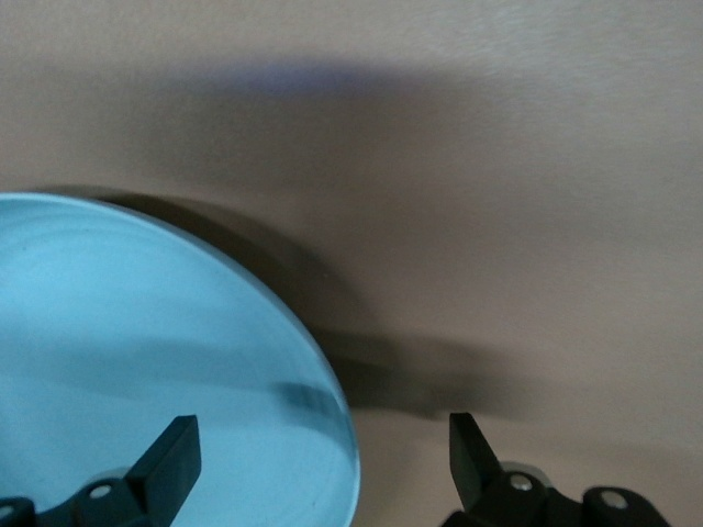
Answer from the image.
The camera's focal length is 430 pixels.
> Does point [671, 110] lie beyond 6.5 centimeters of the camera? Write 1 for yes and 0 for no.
1
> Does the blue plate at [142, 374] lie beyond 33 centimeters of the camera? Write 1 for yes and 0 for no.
0
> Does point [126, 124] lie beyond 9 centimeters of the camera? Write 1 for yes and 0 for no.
1
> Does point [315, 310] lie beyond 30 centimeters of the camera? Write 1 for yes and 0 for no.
0
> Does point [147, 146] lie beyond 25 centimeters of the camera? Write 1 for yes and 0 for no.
0
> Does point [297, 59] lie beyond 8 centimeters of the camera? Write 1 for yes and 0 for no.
1
